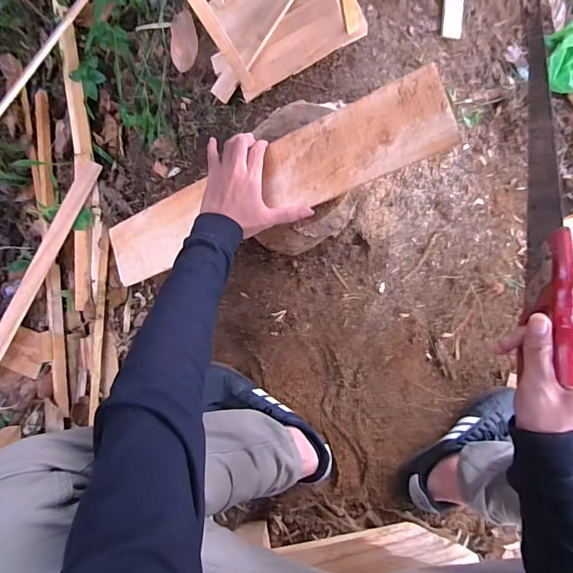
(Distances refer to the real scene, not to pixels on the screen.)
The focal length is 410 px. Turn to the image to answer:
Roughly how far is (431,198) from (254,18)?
0.456 metres

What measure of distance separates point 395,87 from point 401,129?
5.6cm

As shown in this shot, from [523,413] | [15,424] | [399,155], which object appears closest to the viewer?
[523,413]

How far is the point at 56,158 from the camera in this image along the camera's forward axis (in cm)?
99.1

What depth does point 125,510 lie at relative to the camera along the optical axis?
263mm

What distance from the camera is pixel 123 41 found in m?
0.842

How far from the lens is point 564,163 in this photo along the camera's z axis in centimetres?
85.6

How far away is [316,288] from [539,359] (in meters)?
0.402

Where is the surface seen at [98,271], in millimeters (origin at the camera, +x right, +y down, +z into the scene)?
(-423, -33, 902)

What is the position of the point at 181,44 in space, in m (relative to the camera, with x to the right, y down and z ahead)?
(-0.205, -0.472, 0.782)

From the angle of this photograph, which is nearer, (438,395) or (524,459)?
(524,459)

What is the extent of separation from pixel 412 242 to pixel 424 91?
0.280 m

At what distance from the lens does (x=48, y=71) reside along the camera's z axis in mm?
1065

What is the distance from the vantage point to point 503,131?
0.808m

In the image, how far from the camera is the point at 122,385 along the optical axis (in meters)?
0.336

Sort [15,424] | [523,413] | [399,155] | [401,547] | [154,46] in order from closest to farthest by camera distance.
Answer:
[523,413] → [399,155] → [401,547] → [154,46] → [15,424]

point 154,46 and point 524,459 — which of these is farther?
point 154,46

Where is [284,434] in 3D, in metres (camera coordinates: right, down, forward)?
(-0.003, 0.215, 0.595)

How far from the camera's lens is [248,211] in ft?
1.737

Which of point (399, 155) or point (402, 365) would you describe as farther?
point (402, 365)

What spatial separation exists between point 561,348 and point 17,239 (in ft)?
3.827

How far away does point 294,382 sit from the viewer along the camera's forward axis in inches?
28.55

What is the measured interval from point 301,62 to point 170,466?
69.3 centimetres
